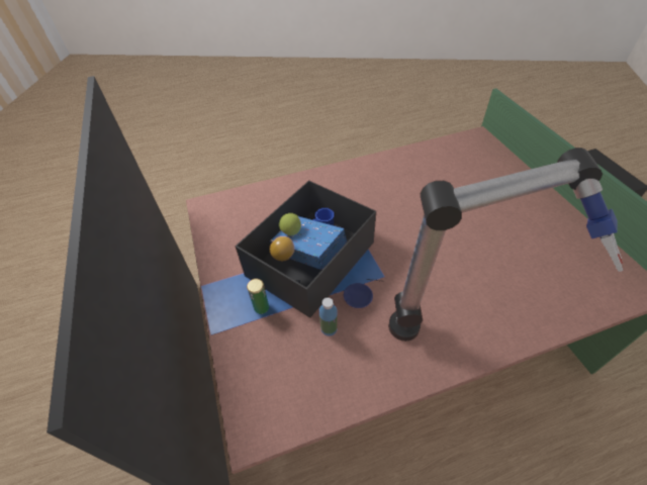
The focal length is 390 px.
How far from the camera would you say the box at (315, 243) is? around 1.30 metres
At what distance from the camera does the bowl at (358, 295) appear? around 1.33 metres
Looking at this photo, is the spot at (466, 175) or the bottle at (328, 317) farther from where the picture was taken? the spot at (466, 175)
